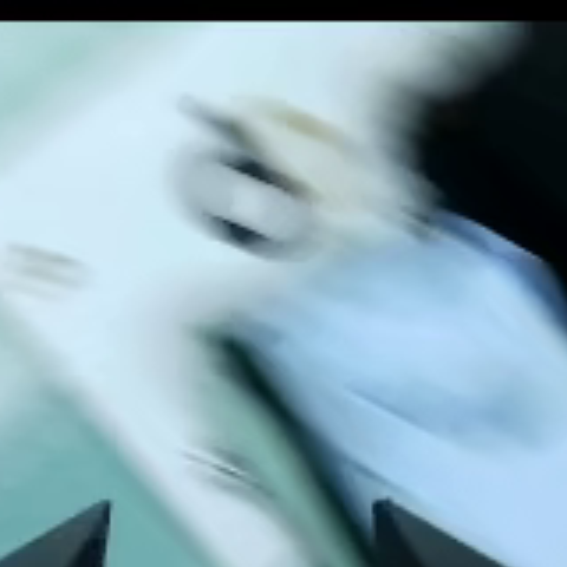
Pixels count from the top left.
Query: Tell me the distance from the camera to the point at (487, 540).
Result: 489 millimetres.
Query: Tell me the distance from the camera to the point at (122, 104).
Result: 555 millimetres.
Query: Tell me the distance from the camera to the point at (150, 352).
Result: 495 millimetres.
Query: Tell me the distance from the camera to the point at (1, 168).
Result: 518 millimetres.
